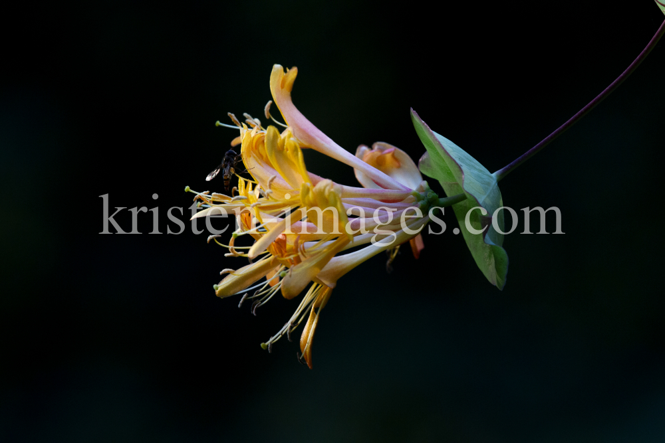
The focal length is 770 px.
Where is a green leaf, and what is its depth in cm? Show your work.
Position in the image: (476, 194)
Edge pixels: (412, 110), (504, 284)
Span in the image = sqrt((504 - 412)**2 + (284 - 110)**2) = 197 px
True span ~ 4.5 cm
Depth = focal length * true span / span in the image = 770 * 4.5 / 197 = 17.6 cm
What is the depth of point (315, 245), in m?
0.174
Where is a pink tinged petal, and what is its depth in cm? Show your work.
Position in the image: (314, 132)
Edge pixels: (270, 83), (405, 188)
Span in the image = sqrt((405 - 270)**2 + (188 - 83)**2) = 171 px
True span ~ 4.1 cm
Depth = focal length * true span / span in the image = 770 * 4.1 / 171 = 18.5 cm
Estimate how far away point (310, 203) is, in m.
0.160
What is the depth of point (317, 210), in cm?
16.1
